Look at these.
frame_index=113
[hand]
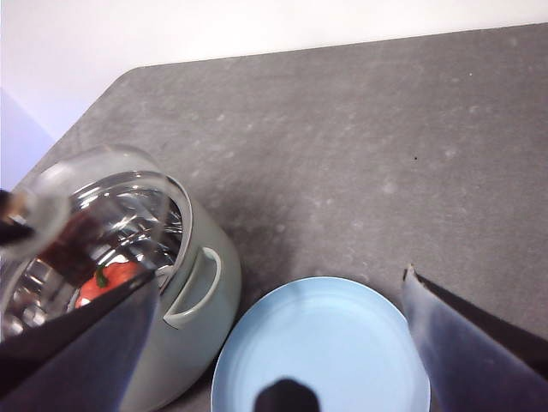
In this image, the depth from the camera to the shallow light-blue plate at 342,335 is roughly 387 millimeters.
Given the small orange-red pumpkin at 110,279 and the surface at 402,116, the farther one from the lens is the surface at 402,116.
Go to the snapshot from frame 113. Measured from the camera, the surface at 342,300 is 401 millimeters away.
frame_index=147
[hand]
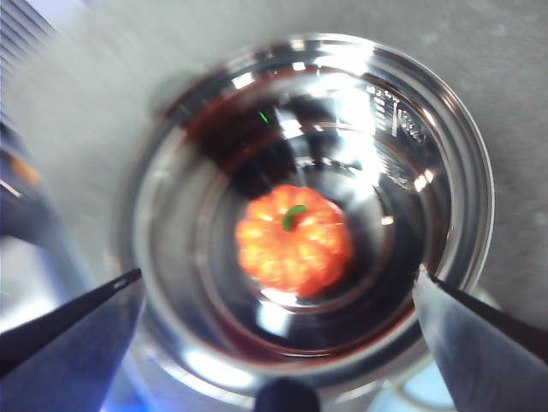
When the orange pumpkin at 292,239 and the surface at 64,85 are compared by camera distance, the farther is the surface at 64,85.
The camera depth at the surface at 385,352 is 196 millimeters.
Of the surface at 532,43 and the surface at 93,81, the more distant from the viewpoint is the surface at 93,81.
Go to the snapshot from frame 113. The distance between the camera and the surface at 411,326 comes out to 122 millimeters.
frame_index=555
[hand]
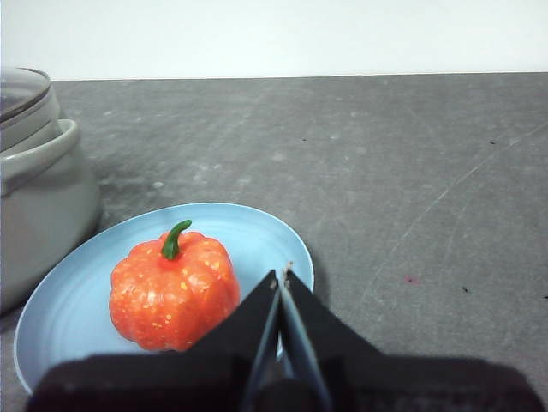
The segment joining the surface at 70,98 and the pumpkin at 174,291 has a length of 709 millimeters.
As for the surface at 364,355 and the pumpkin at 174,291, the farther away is the pumpkin at 174,291.
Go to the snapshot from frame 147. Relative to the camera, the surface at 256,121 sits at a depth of 322 millimeters.
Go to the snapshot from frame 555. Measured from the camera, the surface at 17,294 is 281 millimeters away.
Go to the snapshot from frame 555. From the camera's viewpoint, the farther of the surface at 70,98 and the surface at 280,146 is the surface at 70,98.
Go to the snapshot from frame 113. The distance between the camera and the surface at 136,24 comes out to 897 millimeters.
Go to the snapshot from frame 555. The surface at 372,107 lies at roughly 586 millimeters from the camera.
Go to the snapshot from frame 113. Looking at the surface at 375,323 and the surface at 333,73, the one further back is the surface at 333,73.
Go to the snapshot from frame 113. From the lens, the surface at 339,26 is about 716 millimeters away.
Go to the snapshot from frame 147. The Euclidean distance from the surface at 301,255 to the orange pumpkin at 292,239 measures 13 millimeters.
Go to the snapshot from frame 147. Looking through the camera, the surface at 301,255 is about 276 millimeters away.
